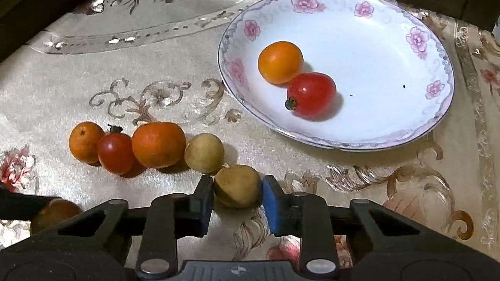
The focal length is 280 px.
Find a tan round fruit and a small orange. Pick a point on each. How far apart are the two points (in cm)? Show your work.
Tan round fruit: at (238, 184), depth ~ 13.1 cm
Small orange: at (85, 142), depth ~ 17.3 cm
Difference in the image plane ~ 10.6 cm
Depth difference = 17.3 - 13.1 = 4.2 cm
Straight-line distance = sqrt(difference in the image plane**2 + depth difference**2) = sqrt(10.6**2 + 4.2**2) = 11.4 cm
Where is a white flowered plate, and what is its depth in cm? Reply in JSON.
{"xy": [410, 75], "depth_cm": 19.1}
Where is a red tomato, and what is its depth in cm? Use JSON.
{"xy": [311, 96], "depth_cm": 16.9}
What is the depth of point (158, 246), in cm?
6.4
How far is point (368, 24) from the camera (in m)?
0.230
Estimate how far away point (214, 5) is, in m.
0.296
